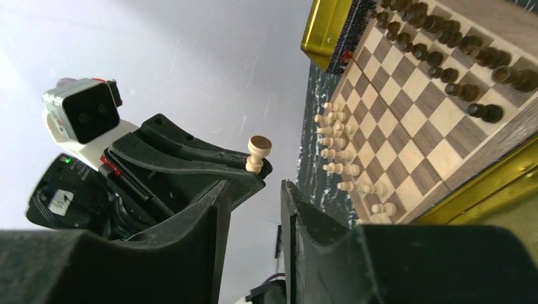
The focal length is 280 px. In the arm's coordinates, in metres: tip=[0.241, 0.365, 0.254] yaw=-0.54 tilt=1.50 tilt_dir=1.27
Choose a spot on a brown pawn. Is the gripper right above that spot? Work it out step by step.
Brown pawn: pixel (465, 91)
Where the gripper would land: (528, 209)
Error right in the picture ~ 0.000 m
Error up in the picture ~ 0.107 m
Picture right, in the arm's axes = (cos(yaw), sin(yaw)) = (cos(-0.54), sin(-0.54)) = (0.858, -0.514)
Picture up, in the arm's axes = (-sin(yaw), cos(yaw)) = (0.514, 0.858)
Move = error right * picture right + error up * picture up = 0.000 * (0.858, -0.514) + 0.107 * (0.514, 0.858) = (0.055, 0.092) m
Target = tip + move = (0.241, 0.365) + (0.055, 0.092) = (0.296, 0.457) m
Length of the move = sqrt(0.055**2 + 0.092**2) = 0.107 m
Lined up (within 0.02 m)? 0.107 >= 0.02, so no
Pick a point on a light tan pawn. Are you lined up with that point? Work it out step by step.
Light tan pawn: pixel (260, 145)
Where the gripper would land: (528, 209)
Error right in the picture ~ -0.016 m
Error up in the picture ~ 0.035 m
Picture right, in the arm's axes = (cos(yaw), sin(yaw)) = (cos(-0.54), sin(-0.54)) = (0.858, -0.514)
Picture up, in the arm's axes = (-sin(yaw), cos(yaw)) = (0.514, 0.858)
Move = error right * picture right + error up * picture up = -0.016 * (0.858, -0.514) + 0.035 * (0.514, 0.858) = (0.004, 0.038) m
Target = tip + move = (0.241, 0.365) + (0.004, 0.038) = (0.245, 0.403) m
Length of the move = sqrt(0.004**2 + 0.038**2) = 0.038 m
Lined up (within 0.02 m)? 0.038 >= 0.02, so no
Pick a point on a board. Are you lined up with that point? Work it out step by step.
Board: pixel (419, 144)
Where the gripper would land: (528, 209)
Error right in the picture ~ -0.074 m
Error up in the picture ~ 0.092 m
Picture right, in the arm's axes = (cos(yaw), sin(yaw)) = (cos(-0.54), sin(-0.54)) = (0.858, -0.514)
Picture up, in the arm's axes = (-sin(yaw), cos(yaw)) = (0.514, 0.858)
Move = error right * picture right + error up * picture up = -0.074 * (0.858, -0.514) + 0.092 * (0.514, 0.858) = (-0.016, 0.117) m
Target = tip + move = (0.241, 0.365) + (-0.016, 0.117) = (0.225, 0.482) m
Length of the move = sqrt((-0.016)**2 + 0.117**2) = 0.118 m
Lined up (within 0.02 m)? 0.118 >= 0.02, so no
